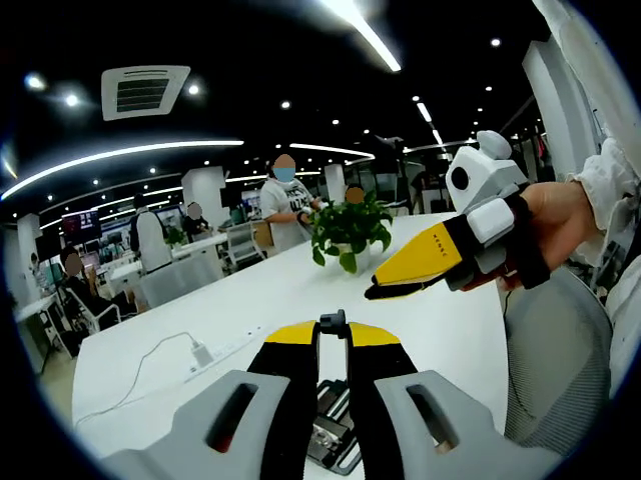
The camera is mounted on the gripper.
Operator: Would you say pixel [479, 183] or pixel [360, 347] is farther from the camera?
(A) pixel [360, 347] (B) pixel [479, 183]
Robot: B
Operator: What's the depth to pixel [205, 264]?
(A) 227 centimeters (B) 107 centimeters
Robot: B
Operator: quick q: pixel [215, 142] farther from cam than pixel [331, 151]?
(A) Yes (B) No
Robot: B
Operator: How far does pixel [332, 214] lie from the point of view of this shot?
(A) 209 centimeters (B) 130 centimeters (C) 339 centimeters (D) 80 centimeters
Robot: D
